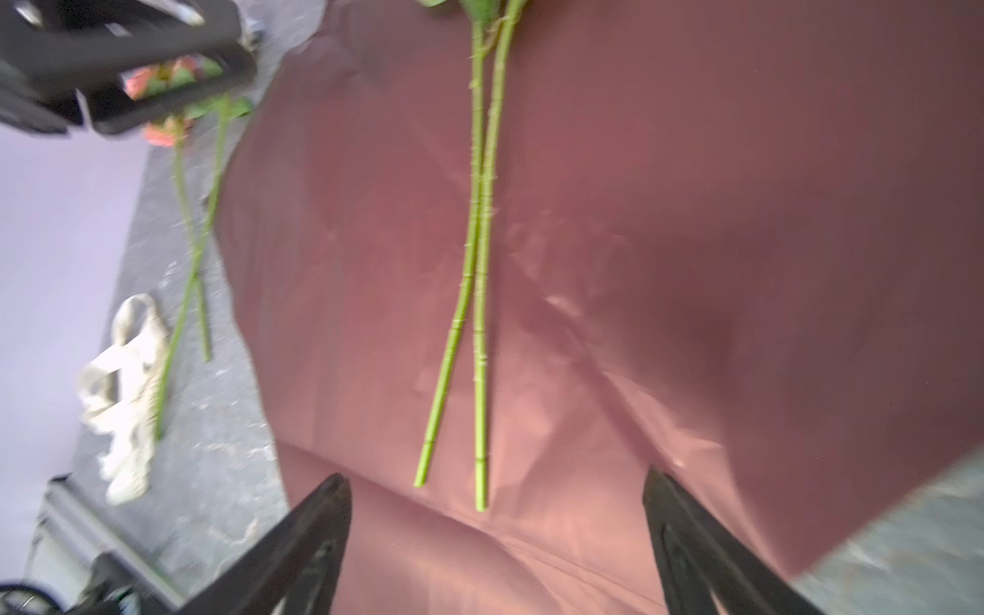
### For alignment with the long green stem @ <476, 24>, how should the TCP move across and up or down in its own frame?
1.2 centimetres to the left, then 14.4 centimetres up

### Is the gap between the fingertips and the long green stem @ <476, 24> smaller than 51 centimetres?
Yes

